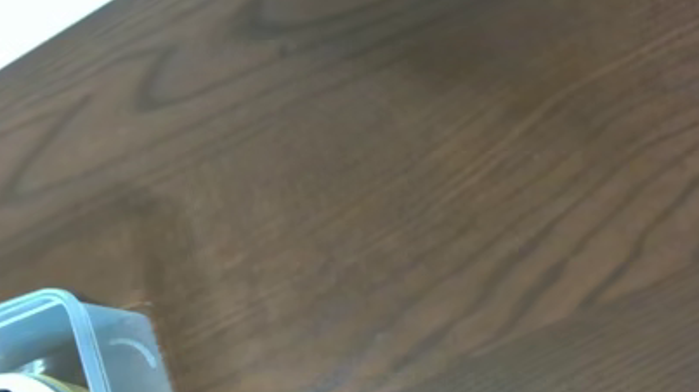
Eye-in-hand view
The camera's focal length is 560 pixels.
**Report the depth value at the surface at (411, 59). I need it in m. Roughly is fine.**
Around 0.38 meters.

**Less than 0.3 meters from the camera: is that where the surface at (91, 266) is? True or false?**
false

**What is the depth value of the surface at (280, 316)? I need it in m. Roughly is fine.**
It's roughly 0.36 meters from the lens.

**Quick one: depth of the surface at (153, 136)? I need it in m. Roughly is fine.**
The depth is 0.40 meters.

**How far is the surface at (170, 314) from where the picture was taken? I need it in m. Roughly is fine.**
I'd say 0.37 meters.

**Need depth of the surface at (259, 333) from the camera. I need it in m. Roughly is fine.**
0.35 meters from the camera.

**what's the real distance the surface at (259, 333) to the surface at (153, 136)
I need it in m. Roughly is fine.**
That's roughly 0.16 meters.

**please estimate depth for the surface at (375, 368)
I need it in m. Roughly is fine.**
Around 0.34 meters.

